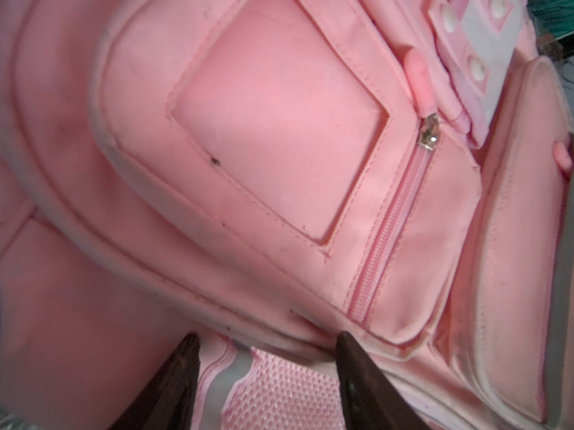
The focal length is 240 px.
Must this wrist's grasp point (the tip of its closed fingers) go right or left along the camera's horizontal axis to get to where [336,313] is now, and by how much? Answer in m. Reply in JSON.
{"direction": "right", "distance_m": 0.029}

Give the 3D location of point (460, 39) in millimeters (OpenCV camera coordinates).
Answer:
(97, -93, 143)

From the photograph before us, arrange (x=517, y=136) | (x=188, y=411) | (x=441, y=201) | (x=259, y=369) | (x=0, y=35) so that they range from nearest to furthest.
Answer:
(x=0, y=35), (x=188, y=411), (x=259, y=369), (x=441, y=201), (x=517, y=136)

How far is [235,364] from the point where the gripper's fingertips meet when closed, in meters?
0.01

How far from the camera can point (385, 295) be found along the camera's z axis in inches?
4.58

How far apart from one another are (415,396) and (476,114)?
0.15 m

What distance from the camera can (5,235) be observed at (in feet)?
0.23

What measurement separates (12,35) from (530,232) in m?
0.26

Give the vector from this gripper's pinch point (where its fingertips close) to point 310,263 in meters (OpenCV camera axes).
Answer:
(0.018, -0.030, 0.003)

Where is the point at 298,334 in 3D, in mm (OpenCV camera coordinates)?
(4, 44, 97)

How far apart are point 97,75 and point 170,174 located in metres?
0.03

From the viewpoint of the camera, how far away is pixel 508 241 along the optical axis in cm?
15.1

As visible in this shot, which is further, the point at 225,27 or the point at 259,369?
the point at 259,369

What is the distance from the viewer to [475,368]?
13.4 centimetres

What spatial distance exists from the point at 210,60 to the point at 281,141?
3.5 centimetres

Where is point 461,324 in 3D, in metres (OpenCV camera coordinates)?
(0.088, 0.052, 0.134)

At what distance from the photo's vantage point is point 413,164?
0.13 m

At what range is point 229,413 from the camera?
3.78 inches

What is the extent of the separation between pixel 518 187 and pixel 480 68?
7.1cm

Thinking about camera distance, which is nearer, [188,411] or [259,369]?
[188,411]

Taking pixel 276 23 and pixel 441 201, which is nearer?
pixel 276 23

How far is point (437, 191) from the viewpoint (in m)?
0.13

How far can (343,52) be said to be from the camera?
10.5 cm

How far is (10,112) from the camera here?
0.06m

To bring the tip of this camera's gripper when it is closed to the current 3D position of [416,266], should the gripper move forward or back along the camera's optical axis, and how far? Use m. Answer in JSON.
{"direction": "forward", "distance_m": 0.029}

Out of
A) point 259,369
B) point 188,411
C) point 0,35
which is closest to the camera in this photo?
point 0,35
